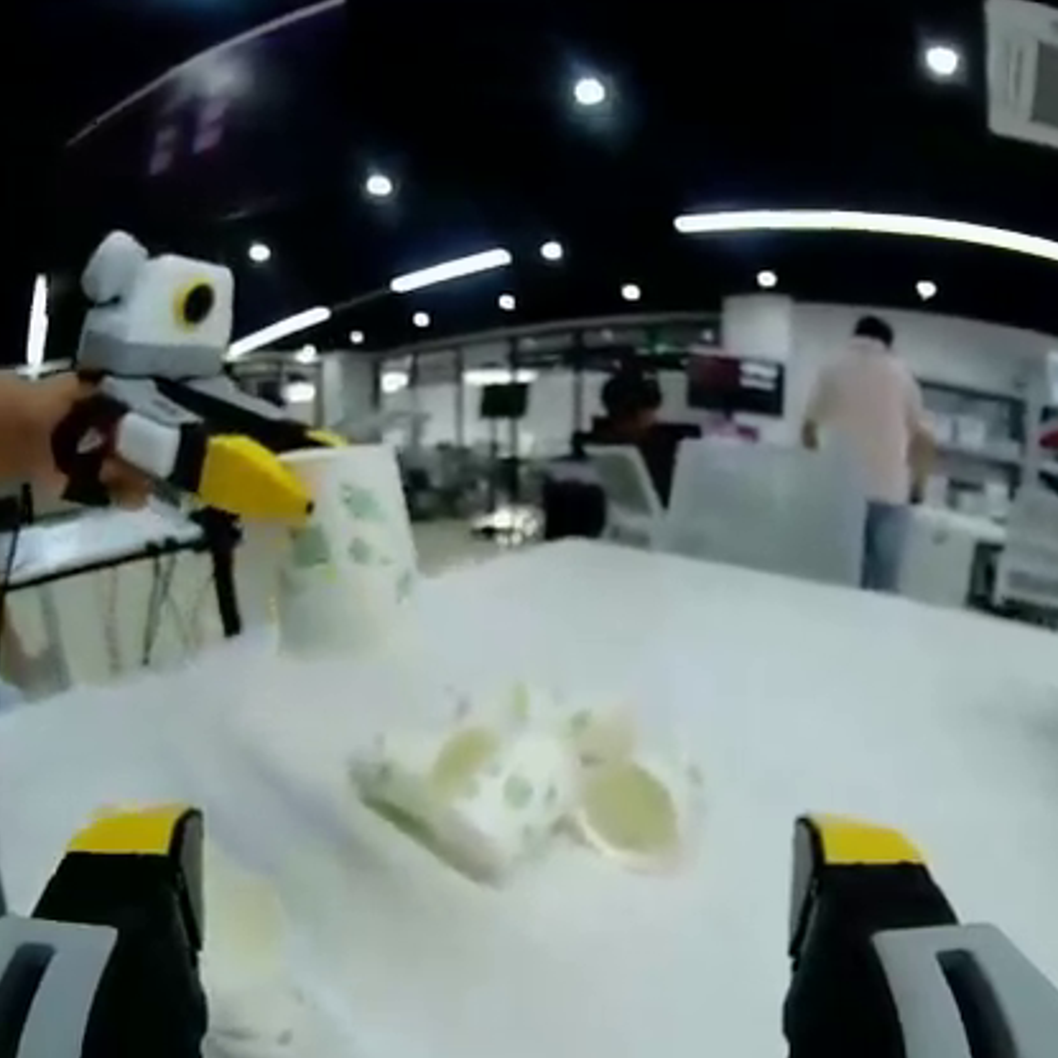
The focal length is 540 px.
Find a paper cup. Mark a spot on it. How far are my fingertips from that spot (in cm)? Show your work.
Where the fingertips would meet: pixel (536, 802), depth ≈ 12.8 cm
Paper cup: pixel (347, 574), depth ≈ 20.6 cm
Ahead = object depth - fingertip depth = 20.6 - 12.8 = 7.8 cm
Right of the fingertips ≈ -6.7 cm
Down from the fingertips ≈ -5.8 cm
Straight-line distance = sqrt(ahead^2 + right^2 + down^2) = sqrt(7.8^2 + (-6.7)^2 + (-5.8)^2) = 11.8 cm
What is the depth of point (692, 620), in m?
0.741
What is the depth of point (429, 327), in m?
5.480
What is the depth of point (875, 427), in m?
1.814
